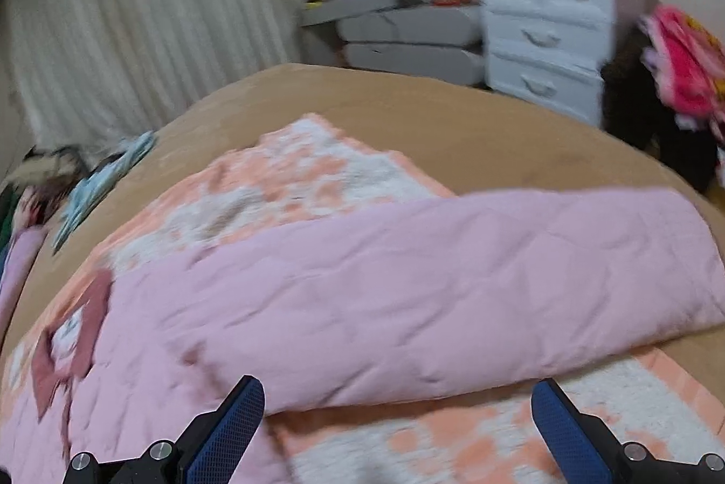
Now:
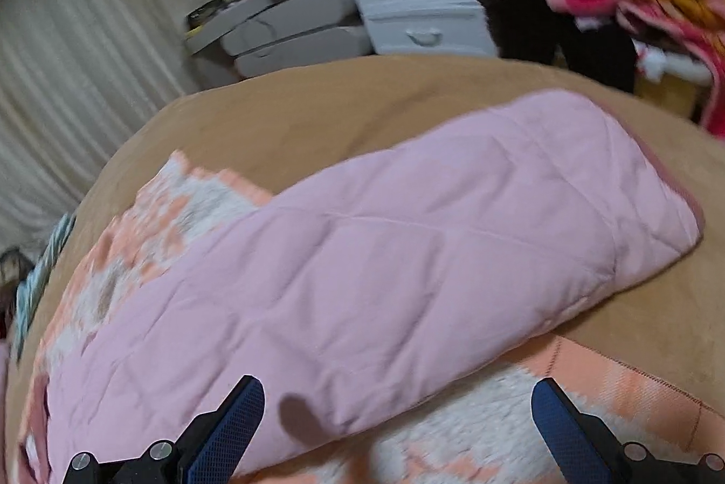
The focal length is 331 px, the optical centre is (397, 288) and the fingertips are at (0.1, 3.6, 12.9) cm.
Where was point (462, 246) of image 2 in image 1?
[622, 276]
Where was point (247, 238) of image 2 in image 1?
[458, 219]
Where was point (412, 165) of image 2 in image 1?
[585, 213]
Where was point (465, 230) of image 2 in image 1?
[623, 268]
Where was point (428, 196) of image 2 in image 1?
[599, 238]
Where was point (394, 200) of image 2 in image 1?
[578, 233]
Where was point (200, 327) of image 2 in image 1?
[421, 274]
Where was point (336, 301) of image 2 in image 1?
[548, 285]
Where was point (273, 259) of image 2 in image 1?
[488, 243]
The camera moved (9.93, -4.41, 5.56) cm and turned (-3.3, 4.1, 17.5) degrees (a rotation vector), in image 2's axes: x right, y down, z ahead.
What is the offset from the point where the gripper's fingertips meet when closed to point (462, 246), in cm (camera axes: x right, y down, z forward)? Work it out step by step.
In image 1: (622, 276)
Lens distortion: too large to triangulate
Depth ≈ 13.9 cm
Right of the camera = (x - centre x) × depth / focal length = (462 - 397) × 13.9 / 331 = 2.7 cm
Down from the camera = (y - centre y) × depth / focal length = (246 - 288) × 13.9 / 331 = -1.8 cm
From the fingertips = (right, down, depth) - fingertips = (2.7, -1.8, 13.9) - (0.1, 3.6, 12.9) = (2.6, -5.4, 1.0) cm
Between the fingers? no
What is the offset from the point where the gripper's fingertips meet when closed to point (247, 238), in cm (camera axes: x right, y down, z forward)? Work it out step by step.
In image 1: (458, 219)
Lens distortion: too large to triangulate
Depth ≈ 18.4 cm
Right of the camera ≈ -9.1 cm
Down from the camera ≈ -3.0 cm
From the fingertips = (right, down, depth) - fingertips = (-9.1, -3.0, 18.4) - (0.1, 3.6, 12.9) = (-9.2, -6.6, 5.5) cm
Between the fingers? no
